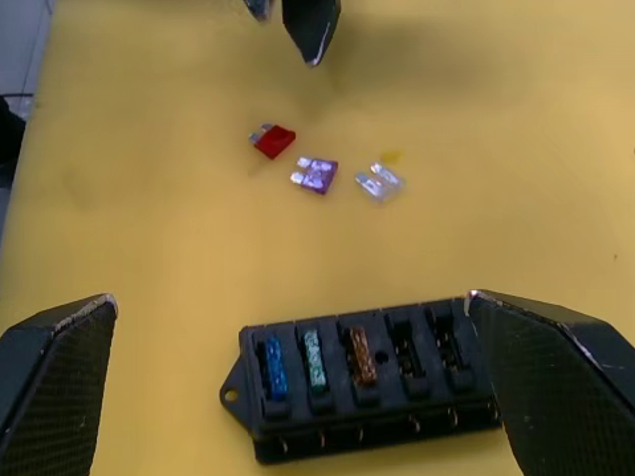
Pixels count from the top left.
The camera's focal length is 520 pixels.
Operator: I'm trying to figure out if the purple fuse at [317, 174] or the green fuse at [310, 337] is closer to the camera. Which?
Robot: Looking at the purple fuse at [317, 174] and the green fuse at [310, 337], what sits nearer the lens is the green fuse.
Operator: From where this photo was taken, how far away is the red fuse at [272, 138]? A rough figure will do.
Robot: The depth of the red fuse at [272, 138] is 0.26 metres.
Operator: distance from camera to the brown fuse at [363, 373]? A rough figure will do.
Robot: In camera coordinates, the brown fuse at [363, 373] has a depth of 0.17 metres.
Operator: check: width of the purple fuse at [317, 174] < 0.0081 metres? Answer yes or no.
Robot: no
